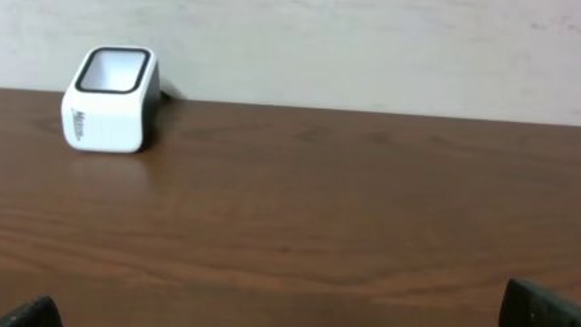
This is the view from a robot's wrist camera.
viewer distance to the surface at column 477, row 308: 312 millimetres.
viewer distance to the surface at column 258, row 34: 540 millimetres.
viewer distance to the surface at column 3, row 55: 583 millimetres.
viewer distance to the surface at column 59, row 184: 430 millimetres.
viewer distance to the surface at column 140, row 224: 380 millimetres.
viewer distance to the surface at column 50, row 79: 595 millimetres.
the surface at column 62, row 14 depth from viewpoint: 548 millimetres.
estimated 3D distance, the surface at column 258, row 34 to the surface at column 59, row 184: 288 millimetres.
